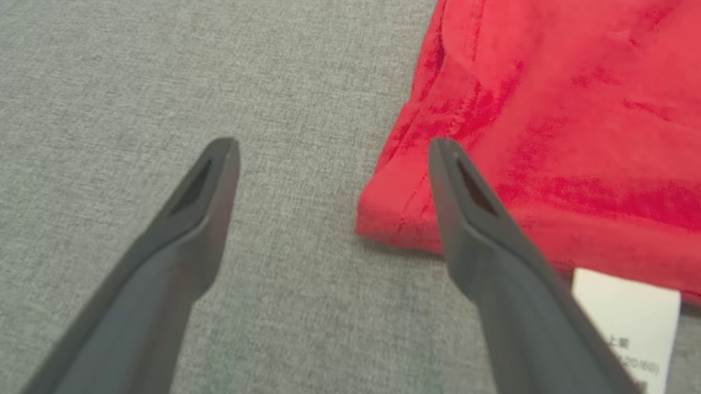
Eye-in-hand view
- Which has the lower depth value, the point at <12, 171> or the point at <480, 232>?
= point at <480, 232>
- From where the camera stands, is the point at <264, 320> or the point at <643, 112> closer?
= point at <264, 320>
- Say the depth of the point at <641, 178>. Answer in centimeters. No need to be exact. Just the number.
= 15
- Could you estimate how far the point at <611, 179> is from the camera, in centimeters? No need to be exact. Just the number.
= 15
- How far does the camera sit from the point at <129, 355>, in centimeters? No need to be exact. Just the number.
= 7
